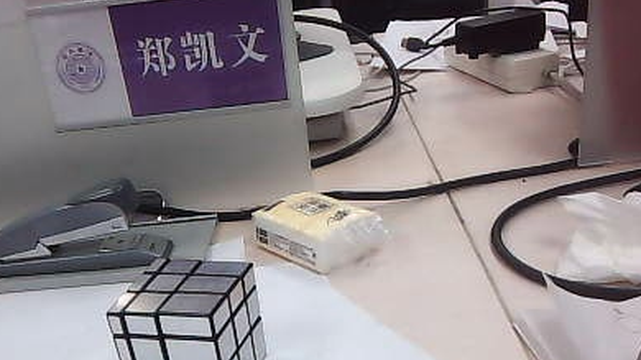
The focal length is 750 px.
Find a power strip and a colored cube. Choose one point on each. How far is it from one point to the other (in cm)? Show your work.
Power strip: pixel (520, 73), depth ≈ 77.3 cm
Colored cube: pixel (183, 324), depth ≈ 35.6 cm
Gap in the image plane ≈ 38.9 cm
Depth gap = 77.3 - 35.6 = 41.7 cm
Straight-line distance = sqrt(gap in the image plane^2 + depth gap^2) = sqrt(38.9^2 + 41.7^2) = 57.0 cm
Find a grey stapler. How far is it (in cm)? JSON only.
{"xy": [81, 234], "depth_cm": 53.3}
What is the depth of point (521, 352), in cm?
38.7
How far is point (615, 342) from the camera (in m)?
0.372
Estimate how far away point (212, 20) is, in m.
0.534
